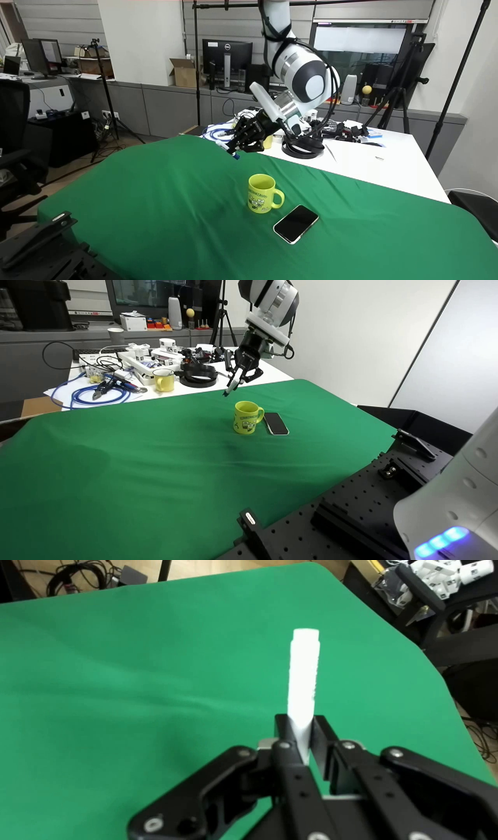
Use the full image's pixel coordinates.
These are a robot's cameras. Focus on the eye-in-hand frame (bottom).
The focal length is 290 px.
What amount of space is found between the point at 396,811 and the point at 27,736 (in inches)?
13.23

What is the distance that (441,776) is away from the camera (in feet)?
0.344

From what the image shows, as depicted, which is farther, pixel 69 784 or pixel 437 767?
pixel 69 784

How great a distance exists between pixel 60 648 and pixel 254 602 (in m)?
0.324

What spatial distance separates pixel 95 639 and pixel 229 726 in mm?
204

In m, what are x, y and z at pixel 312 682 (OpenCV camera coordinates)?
(0.032, -0.010, 0.150)

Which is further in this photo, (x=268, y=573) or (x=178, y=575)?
(x=178, y=575)

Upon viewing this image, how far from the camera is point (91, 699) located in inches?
12.91

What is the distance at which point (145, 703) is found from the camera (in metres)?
0.352

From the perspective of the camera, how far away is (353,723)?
0.494 meters

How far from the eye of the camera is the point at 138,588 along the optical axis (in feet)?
1.406

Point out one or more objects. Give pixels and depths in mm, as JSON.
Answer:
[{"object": "blue marker", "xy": [303, 677], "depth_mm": 148}]

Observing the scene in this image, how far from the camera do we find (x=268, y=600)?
548mm

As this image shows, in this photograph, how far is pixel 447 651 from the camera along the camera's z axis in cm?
121.6

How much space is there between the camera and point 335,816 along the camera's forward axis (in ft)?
0.289

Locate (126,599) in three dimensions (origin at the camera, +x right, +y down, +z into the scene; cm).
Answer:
(-17.8, -14.7, 41.1)

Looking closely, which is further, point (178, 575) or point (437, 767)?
point (178, 575)

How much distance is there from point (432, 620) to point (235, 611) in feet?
3.668
